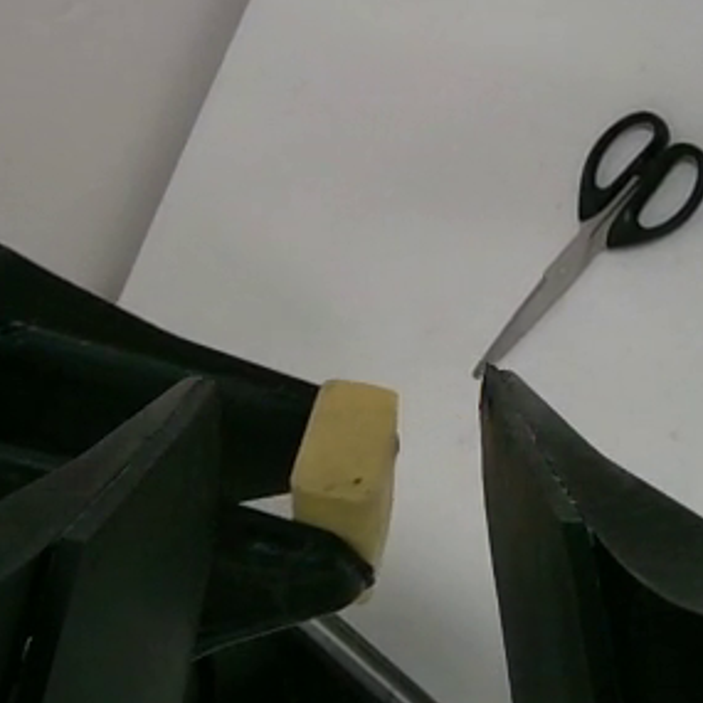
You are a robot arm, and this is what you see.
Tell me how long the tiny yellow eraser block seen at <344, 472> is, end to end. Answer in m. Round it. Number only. 0.02
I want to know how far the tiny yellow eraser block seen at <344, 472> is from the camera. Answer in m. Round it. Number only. 0.14
